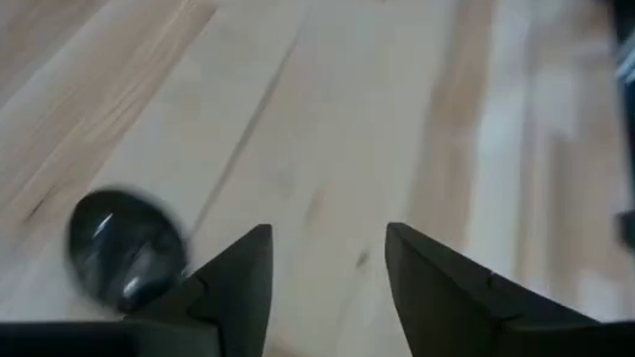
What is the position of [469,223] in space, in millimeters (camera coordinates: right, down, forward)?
(86, 25, 225)

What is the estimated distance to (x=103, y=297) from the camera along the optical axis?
12.9 centimetres

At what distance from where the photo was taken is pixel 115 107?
6.50 inches

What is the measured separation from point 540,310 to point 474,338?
11 millimetres

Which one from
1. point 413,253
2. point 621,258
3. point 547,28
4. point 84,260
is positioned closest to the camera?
point 413,253

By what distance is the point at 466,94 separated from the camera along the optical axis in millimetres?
267

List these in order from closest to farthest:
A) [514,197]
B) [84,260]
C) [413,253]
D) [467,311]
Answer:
[467,311]
[413,253]
[84,260]
[514,197]

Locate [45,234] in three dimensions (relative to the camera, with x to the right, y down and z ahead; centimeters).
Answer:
(-9.9, 2.0, 13.8)

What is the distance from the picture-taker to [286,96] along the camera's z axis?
0.205 meters

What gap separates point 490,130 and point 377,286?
14.2 cm

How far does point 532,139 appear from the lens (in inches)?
10.97

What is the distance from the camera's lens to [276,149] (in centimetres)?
19.1

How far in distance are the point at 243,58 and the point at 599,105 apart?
30.4cm

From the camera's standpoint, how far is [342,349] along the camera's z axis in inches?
6.64

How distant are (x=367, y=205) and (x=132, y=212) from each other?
11.0cm

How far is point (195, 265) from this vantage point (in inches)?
6.13

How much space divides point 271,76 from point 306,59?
2.7 cm

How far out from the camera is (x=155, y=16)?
18.9 centimetres

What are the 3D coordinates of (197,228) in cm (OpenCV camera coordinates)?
(-5.0, 2.1, 16.2)

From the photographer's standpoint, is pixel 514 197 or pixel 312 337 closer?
pixel 312 337

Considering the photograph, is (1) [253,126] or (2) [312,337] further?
(1) [253,126]

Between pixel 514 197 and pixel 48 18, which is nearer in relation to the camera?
pixel 48 18

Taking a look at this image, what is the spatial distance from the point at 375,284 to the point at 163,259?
97mm
